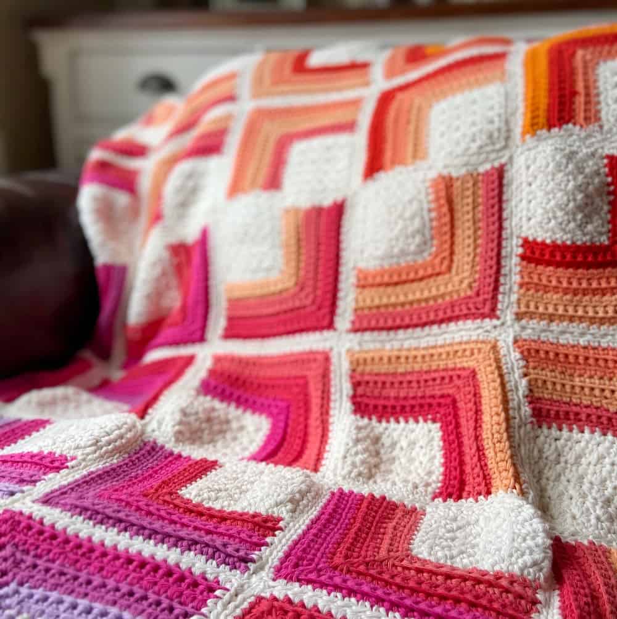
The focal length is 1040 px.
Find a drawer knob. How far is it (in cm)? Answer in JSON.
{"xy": [157, 84], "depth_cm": 231.8}
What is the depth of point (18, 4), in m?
2.40
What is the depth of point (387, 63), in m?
1.83
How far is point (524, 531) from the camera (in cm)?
134.2
